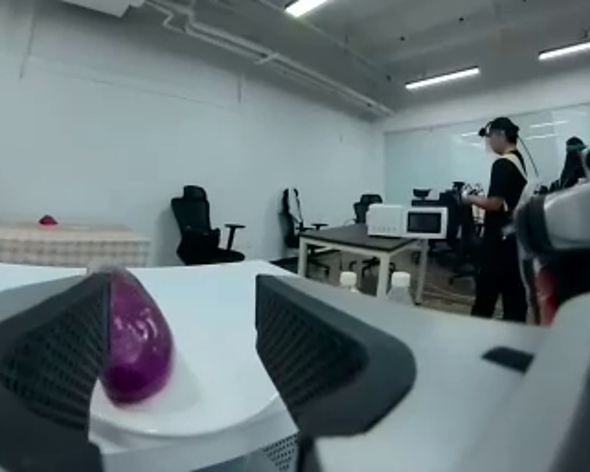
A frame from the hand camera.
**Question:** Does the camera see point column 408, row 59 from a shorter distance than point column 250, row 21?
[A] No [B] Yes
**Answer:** [A] No

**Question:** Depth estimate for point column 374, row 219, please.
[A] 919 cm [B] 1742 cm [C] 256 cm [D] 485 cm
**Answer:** [C] 256 cm

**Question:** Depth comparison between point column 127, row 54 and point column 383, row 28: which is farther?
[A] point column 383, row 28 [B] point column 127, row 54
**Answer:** [A] point column 383, row 28

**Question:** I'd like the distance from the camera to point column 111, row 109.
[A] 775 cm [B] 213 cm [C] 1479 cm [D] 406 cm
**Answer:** [B] 213 cm

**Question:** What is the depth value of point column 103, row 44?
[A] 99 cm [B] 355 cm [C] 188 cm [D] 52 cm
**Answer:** [C] 188 cm

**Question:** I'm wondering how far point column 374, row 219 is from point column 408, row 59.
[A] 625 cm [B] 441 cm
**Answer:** [B] 441 cm

